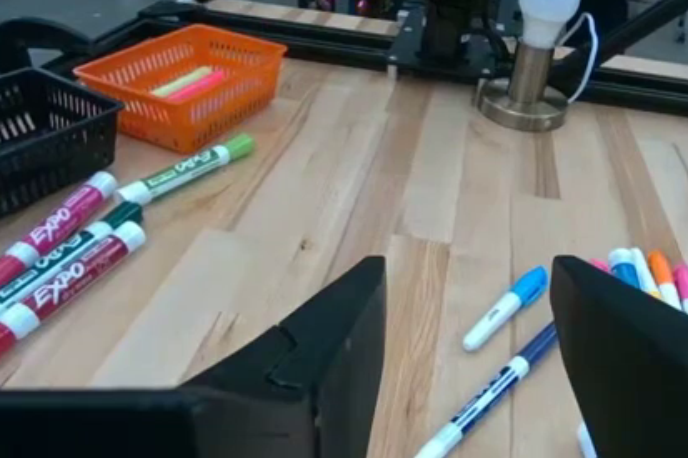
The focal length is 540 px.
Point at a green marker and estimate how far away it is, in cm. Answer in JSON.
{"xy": [215, 157], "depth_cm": 43.4}
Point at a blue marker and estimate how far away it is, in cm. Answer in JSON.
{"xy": [442, 443], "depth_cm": 26.0}
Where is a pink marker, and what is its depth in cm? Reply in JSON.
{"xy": [94, 194], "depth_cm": 37.7}
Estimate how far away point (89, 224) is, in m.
0.375
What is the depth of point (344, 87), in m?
0.600
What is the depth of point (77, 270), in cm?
31.6
